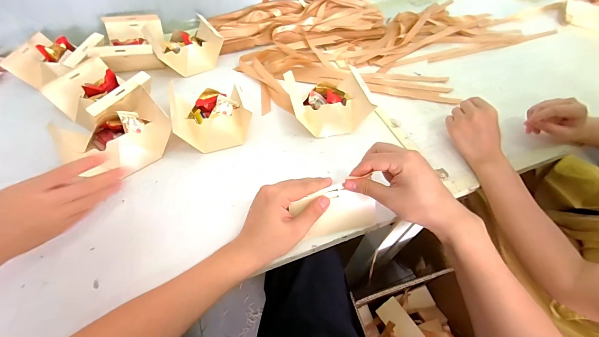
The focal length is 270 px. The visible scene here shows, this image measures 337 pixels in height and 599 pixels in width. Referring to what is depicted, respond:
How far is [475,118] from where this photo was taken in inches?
17.68

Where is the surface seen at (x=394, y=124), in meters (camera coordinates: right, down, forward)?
(0.195, -0.090, 0.550)

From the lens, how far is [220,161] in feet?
1.583

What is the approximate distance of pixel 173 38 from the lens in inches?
25.30

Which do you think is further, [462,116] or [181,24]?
[181,24]

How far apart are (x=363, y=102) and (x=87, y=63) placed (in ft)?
1.845

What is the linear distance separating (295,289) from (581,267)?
439mm

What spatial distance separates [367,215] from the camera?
403 mm

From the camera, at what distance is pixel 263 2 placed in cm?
75.3

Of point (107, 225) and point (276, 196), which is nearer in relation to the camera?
point (276, 196)

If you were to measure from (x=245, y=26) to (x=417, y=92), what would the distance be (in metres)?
0.477

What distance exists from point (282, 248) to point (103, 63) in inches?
22.04

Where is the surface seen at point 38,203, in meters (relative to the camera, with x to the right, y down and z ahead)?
(-0.285, 0.038, 0.293)

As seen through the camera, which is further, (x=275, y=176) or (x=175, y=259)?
(x=275, y=176)

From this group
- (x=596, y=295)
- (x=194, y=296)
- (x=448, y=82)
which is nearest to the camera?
(x=194, y=296)

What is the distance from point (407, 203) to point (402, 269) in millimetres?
891

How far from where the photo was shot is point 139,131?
465 millimetres

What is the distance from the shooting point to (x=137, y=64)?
0.607 metres

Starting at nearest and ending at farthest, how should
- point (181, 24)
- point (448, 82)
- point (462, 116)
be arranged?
point (462, 116) < point (448, 82) < point (181, 24)

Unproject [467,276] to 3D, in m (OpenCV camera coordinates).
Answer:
(0.198, 0.128, 0.316)

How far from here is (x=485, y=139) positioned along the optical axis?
0.452 meters

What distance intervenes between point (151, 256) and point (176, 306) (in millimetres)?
134

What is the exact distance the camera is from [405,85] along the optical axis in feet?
2.100
